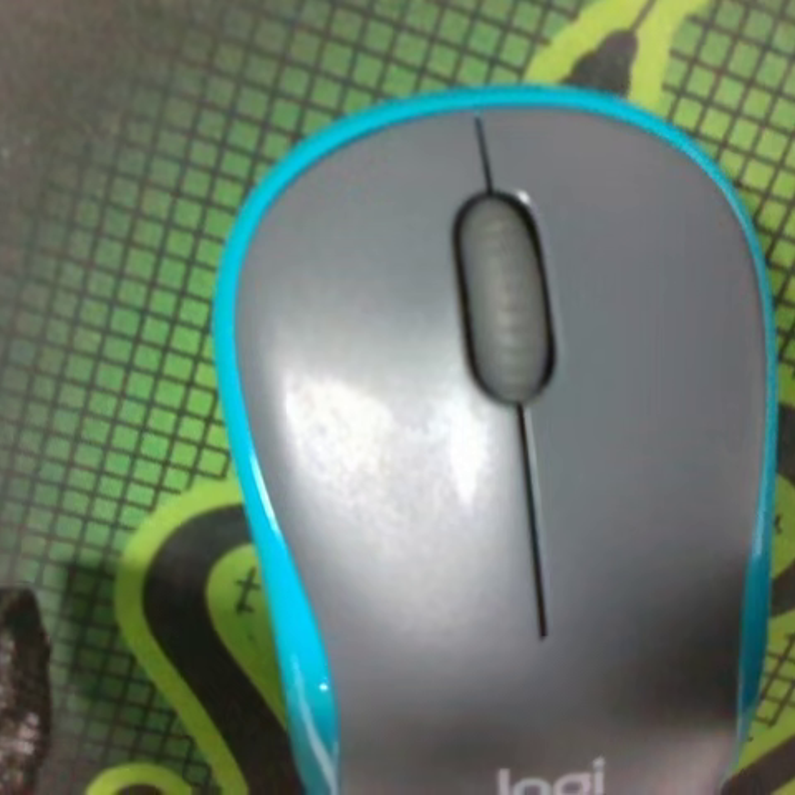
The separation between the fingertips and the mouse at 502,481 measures 3 centimeters.
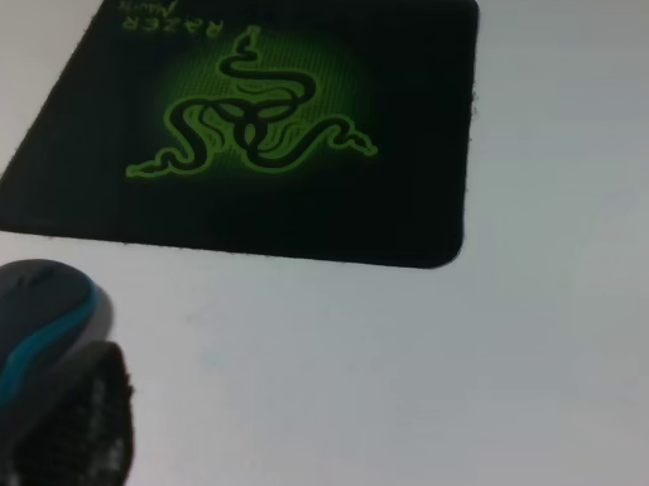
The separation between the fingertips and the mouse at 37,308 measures 31 centimeters.
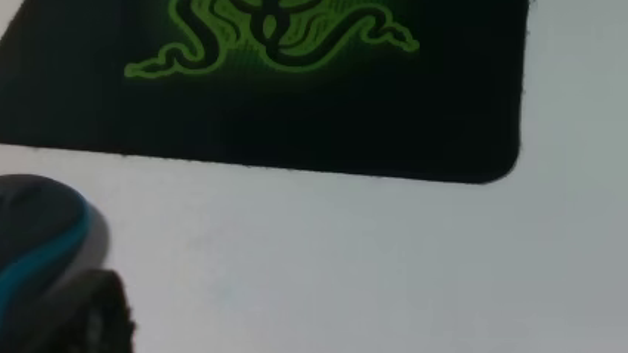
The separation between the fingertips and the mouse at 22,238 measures 31 centimeters.
